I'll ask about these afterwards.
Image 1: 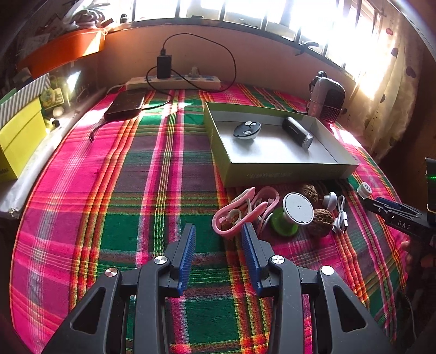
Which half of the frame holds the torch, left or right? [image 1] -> right
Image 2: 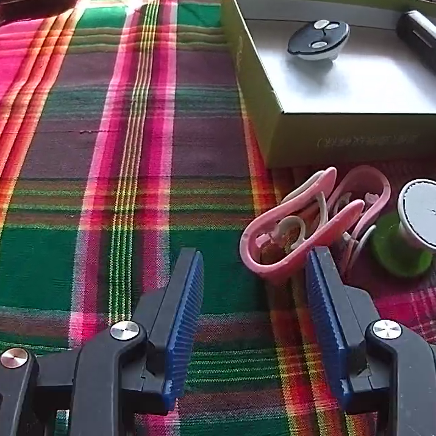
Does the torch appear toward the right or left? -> right
